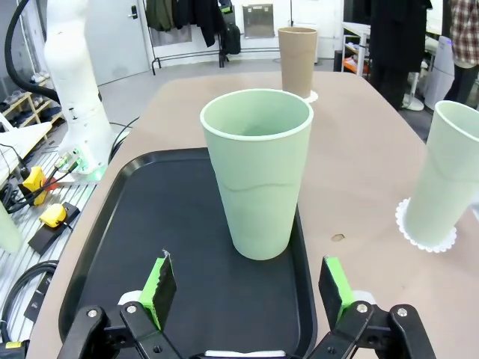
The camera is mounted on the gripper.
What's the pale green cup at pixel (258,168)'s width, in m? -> About 0.074 meters
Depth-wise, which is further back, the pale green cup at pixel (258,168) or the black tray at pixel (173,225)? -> The black tray
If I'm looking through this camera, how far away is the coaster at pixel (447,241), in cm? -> About 27.3 centimeters
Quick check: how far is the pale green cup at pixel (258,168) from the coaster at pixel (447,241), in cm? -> About 28.0 centimeters
